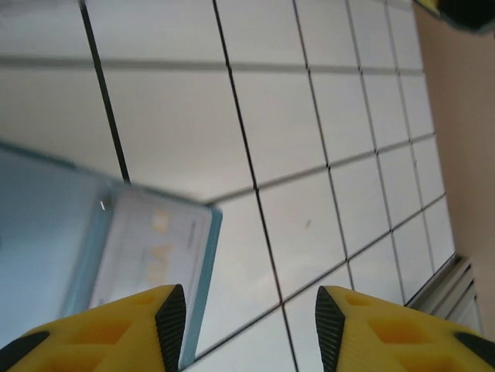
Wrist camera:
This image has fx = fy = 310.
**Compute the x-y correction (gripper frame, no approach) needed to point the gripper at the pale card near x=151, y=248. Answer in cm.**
Go 6.0 cm to the left and 4.4 cm down.

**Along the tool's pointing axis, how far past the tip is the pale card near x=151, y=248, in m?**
Looks like 0.082 m.

